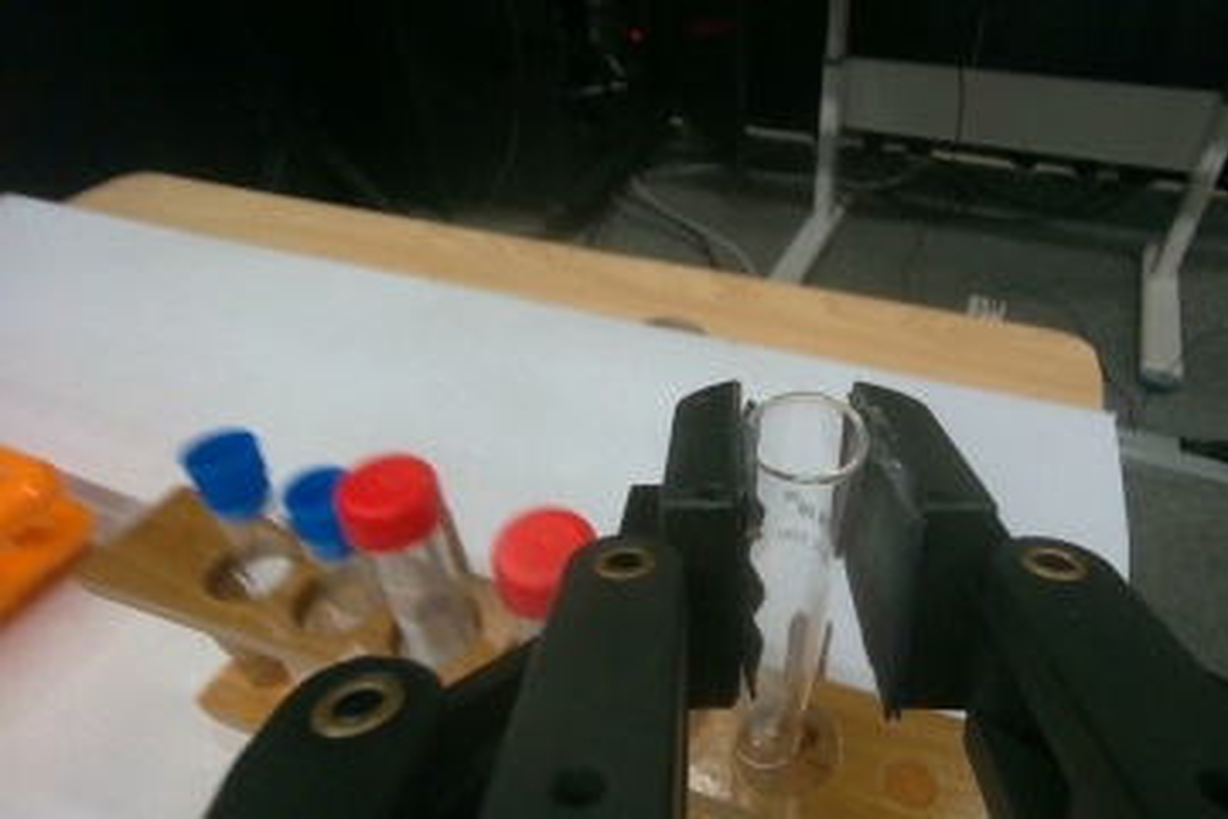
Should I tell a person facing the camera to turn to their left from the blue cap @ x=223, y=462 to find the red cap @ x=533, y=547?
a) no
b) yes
b

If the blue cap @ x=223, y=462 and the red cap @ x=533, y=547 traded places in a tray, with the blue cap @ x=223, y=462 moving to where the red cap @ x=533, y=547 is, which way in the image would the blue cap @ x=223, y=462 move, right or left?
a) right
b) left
a

